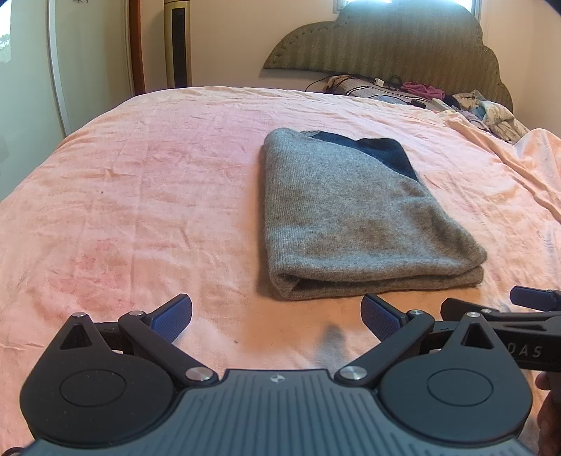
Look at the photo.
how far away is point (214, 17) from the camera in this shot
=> 100.5 cm
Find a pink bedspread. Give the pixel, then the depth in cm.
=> (140, 196), 26.5 cm
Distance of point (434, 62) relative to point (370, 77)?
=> 51.8 cm
